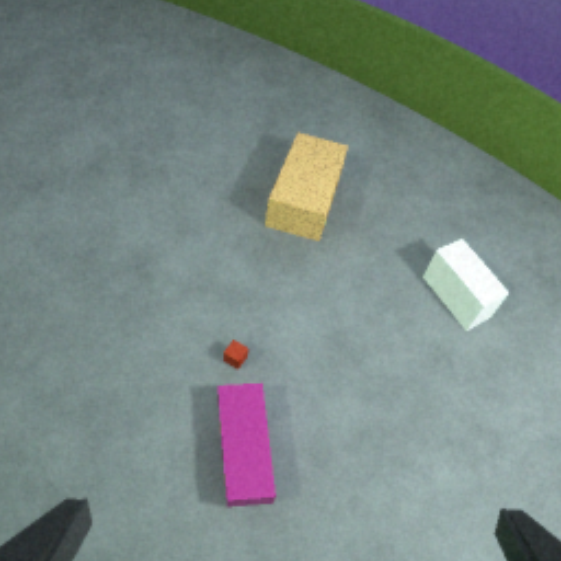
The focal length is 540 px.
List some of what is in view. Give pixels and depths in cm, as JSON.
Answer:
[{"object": "box", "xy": [305, 187], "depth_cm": 58.9}, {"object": "block", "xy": [246, 445], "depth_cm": 43.0}]

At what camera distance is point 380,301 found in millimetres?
563

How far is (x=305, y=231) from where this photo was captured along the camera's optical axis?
595 mm

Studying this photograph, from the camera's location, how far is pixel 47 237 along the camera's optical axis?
57.0 cm

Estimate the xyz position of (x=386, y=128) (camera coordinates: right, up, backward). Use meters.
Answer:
(0.150, 0.220, -0.749)

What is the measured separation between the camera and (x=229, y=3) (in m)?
0.878

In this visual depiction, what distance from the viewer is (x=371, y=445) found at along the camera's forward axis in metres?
0.466

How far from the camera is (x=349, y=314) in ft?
1.799

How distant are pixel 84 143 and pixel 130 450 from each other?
41.9 cm

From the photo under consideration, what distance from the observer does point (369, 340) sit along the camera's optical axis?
0.532m

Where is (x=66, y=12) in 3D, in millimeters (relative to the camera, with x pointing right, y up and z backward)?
(-400, 524, -902)

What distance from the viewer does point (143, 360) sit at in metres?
0.493
